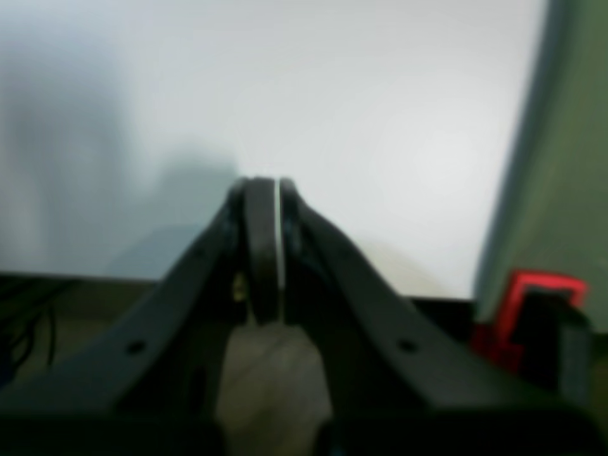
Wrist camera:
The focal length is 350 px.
Q1. The spot at (197, 68) — depth? Reply in plain English.
A1. It's roughly 14 centimeters from the lens.

Q2. depth from camera for the spot at (345, 165)
Reply in plain English.
A2. I'd say 15 centimeters.

Q3. Which has the lower depth value, the spot at (175, 366) or the spot at (335, 76)? Reply in plain English.
A3. The spot at (175, 366) sits closer.

Q4. I need the actual distance from the spot at (175, 366) to the spot at (345, 165), not the on-screen one. Reply in plain English.
A4. Looks like 11 centimeters.

Q5. How far from the spot at (197, 68) is the spot at (19, 33)? Reply in plain English.
A5. About 7 centimeters, straight-line.

Q6. depth from camera for the spot at (19, 33)
Reply in plain English.
A6. Its depth is about 13 centimeters.

Q7. Quick one: depth of the spot at (57, 88)? Reply in plain English.
A7. 14 centimeters, roughly.

